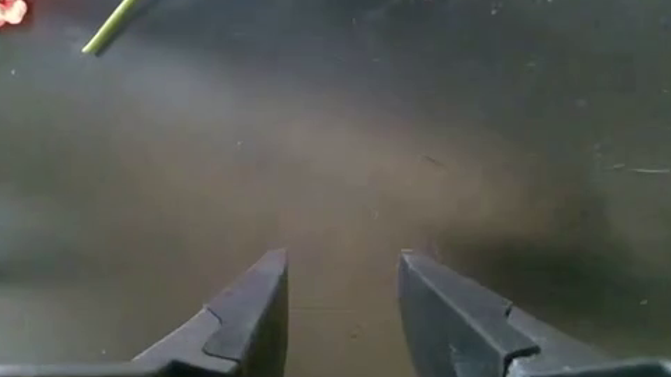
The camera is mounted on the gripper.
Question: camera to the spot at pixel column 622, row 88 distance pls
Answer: Around 15.7 centimetres.

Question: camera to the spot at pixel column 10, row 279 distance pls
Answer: Around 30.8 centimetres.

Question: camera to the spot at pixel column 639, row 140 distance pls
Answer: Around 15.4 centimetres.

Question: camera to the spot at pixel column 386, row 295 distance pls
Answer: Around 18.9 centimetres.

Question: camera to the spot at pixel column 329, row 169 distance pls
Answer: Around 20.3 centimetres.

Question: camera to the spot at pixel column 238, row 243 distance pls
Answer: Around 22.3 centimetres.

